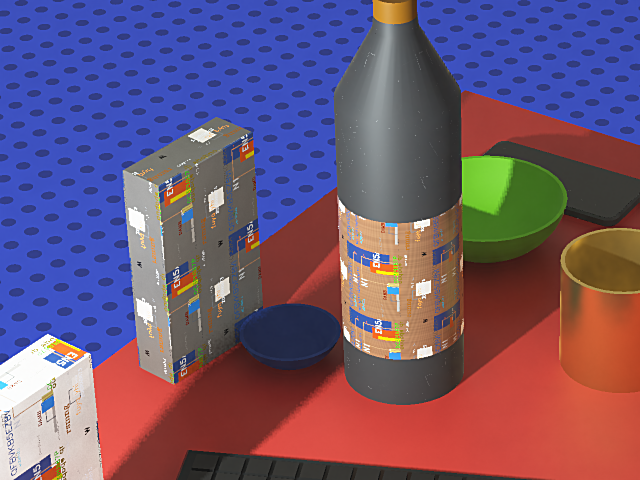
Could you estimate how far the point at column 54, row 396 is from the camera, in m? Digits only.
1.72

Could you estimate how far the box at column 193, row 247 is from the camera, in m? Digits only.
1.99

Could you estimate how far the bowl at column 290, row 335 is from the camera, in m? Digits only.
2.07

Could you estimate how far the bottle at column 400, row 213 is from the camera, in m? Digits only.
1.91

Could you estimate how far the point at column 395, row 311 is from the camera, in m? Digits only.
1.95

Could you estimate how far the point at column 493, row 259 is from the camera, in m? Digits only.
2.12

